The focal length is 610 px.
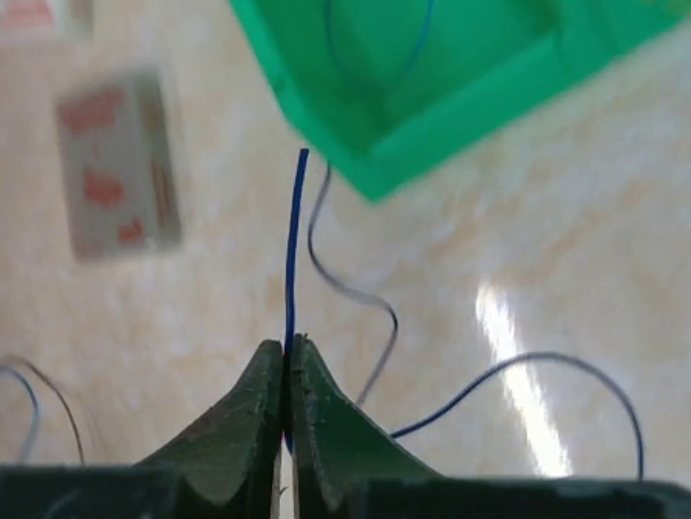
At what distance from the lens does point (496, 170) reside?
0.301 metres

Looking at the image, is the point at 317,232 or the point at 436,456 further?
the point at 317,232

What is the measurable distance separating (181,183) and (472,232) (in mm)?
183

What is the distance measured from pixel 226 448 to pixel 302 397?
0.080 feet

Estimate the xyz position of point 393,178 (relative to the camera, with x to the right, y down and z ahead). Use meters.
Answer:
(0.022, -0.038, 0.290)

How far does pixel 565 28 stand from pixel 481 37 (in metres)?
0.065

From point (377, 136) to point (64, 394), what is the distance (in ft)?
0.961

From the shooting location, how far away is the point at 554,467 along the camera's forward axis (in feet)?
0.965

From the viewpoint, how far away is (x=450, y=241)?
0.311 metres

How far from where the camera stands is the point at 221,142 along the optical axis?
364 millimetres

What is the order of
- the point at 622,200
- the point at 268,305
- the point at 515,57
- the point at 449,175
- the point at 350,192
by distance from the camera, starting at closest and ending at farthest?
the point at 515,57 → the point at 622,200 → the point at 449,175 → the point at 350,192 → the point at 268,305

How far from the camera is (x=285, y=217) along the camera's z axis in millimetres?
348

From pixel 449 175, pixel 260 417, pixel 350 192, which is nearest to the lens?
pixel 260 417

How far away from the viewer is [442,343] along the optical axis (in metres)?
0.314

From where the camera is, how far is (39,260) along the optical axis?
0.429 metres

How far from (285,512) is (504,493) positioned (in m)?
0.065

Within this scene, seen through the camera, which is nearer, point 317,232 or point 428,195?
point 428,195

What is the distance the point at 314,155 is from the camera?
1.113 ft

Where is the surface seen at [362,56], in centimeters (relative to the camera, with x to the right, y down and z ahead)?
(0.9, -10.7, 32.3)

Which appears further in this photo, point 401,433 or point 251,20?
point 401,433

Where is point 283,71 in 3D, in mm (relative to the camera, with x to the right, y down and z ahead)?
(-26, -79, 255)

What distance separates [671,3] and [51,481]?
272 millimetres

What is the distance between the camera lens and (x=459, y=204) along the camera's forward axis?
12.14 inches
